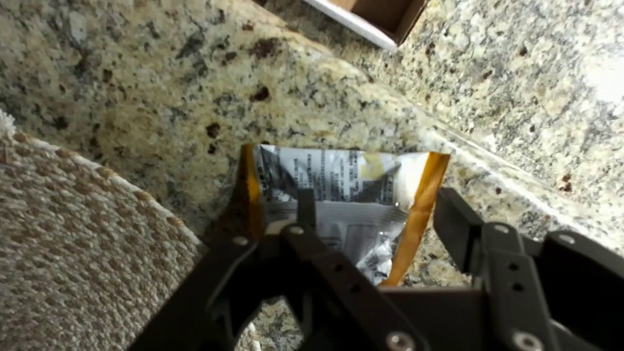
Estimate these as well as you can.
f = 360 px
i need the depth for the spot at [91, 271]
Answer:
24.6 centimeters.
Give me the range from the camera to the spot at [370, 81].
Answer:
19.6 centimeters.
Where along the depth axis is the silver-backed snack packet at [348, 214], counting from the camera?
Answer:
17.8 centimeters.
